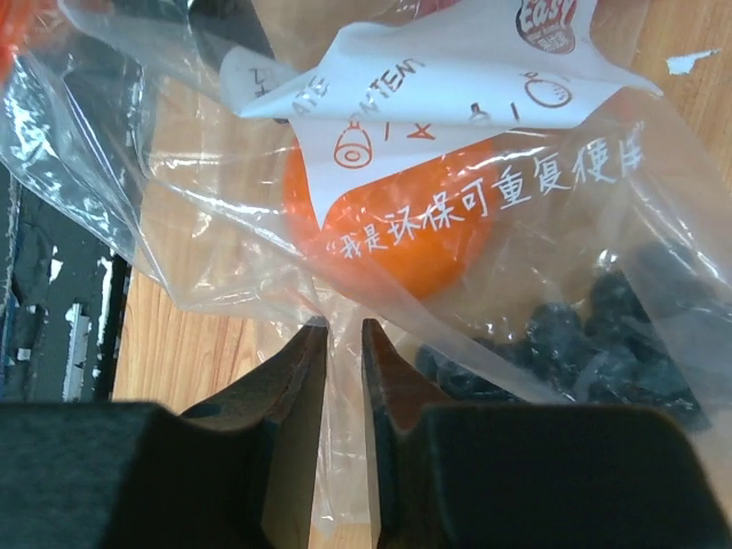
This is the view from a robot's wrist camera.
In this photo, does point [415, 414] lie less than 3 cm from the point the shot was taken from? no
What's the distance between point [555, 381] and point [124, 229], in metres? 0.222 m
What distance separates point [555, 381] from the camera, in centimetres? 18.2 cm
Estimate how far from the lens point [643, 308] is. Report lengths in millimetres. 174 mm
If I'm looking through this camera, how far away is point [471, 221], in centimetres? 17.3 cm
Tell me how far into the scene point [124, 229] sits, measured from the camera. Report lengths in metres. 0.233 m
